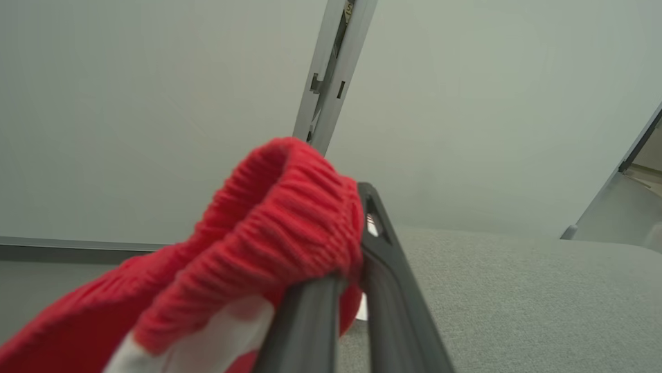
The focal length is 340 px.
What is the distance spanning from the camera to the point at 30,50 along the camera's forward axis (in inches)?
19.16

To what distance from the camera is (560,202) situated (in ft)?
3.39

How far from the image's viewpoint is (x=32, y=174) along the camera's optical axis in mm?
585

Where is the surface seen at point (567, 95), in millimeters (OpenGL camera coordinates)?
(592, 227, -807)

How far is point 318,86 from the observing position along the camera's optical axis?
2.115 feet

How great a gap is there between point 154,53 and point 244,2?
0.17 meters

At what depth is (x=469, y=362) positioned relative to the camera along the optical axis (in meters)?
0.33

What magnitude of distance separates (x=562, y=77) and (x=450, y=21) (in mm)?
360

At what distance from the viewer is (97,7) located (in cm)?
48.1

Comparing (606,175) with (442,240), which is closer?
(442,240)

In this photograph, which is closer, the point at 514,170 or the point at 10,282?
the point at 10,282

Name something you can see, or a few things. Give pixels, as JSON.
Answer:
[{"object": "waistband", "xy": [271, 226]}]

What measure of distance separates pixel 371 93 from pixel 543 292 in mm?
447

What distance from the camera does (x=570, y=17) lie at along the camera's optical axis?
690 mm

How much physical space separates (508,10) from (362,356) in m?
0.69

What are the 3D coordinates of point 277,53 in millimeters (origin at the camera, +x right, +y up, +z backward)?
(-95, 236, -588)

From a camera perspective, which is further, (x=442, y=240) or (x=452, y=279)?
(x=442, y=240)

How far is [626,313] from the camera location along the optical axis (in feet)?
1.56
